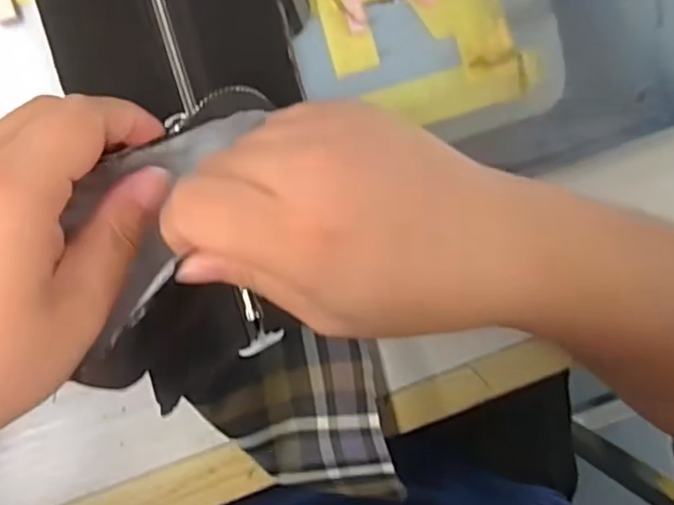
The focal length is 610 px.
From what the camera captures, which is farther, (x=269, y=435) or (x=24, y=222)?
(x=269, y=435)

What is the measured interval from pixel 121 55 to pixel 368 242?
0.170 metres

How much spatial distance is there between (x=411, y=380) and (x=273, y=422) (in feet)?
0.270

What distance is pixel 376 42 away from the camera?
317 mm

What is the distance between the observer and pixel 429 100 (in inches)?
12.78

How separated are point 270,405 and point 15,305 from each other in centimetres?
16.9

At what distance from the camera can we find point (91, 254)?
0.707 feet

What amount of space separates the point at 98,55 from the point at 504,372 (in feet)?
0.929

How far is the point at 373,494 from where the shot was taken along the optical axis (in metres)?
0.354

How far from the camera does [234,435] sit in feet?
1.075

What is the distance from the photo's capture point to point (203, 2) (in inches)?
11.39

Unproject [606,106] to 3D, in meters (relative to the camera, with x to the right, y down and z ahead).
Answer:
(0.148, -0.084, 0.360)

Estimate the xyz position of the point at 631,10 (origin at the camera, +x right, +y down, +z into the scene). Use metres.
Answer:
(0.167, -0.141, 0.364)

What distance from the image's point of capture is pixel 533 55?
13.42 inches

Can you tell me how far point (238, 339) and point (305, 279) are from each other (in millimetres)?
117

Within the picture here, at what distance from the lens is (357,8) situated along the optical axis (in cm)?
31.1

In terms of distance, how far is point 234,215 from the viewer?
20.3 cm

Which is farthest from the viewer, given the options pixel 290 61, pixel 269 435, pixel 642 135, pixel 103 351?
pixel 642 135

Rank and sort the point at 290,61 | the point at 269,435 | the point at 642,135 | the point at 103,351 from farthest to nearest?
the point at 642,135
the point at 269,435
the point at 290,61
the point at 103,351

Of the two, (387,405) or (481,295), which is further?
(387,405)

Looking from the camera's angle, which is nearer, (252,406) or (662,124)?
(252,406)

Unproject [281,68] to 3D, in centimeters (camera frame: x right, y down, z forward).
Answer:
(-2.9, -9.4, 30.3)

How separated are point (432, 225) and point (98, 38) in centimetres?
18.7
